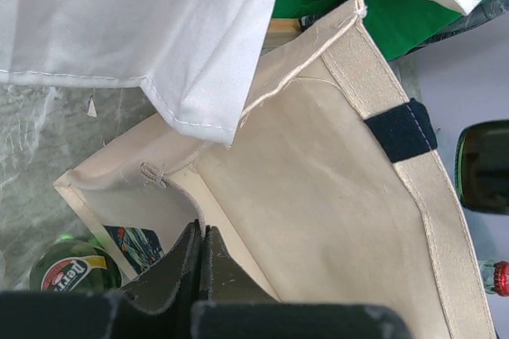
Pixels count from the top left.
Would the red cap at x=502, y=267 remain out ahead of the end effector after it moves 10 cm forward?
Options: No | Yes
No

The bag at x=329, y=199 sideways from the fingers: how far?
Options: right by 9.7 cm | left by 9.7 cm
right by 9.7 cm

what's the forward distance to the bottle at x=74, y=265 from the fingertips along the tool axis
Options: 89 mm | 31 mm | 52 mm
31 mm

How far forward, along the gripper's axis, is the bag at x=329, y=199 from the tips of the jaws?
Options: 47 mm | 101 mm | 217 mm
101 mm

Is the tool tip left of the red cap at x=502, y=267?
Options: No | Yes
Yes

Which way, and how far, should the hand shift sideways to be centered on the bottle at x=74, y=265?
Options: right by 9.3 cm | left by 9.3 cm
left by 9.3 cm

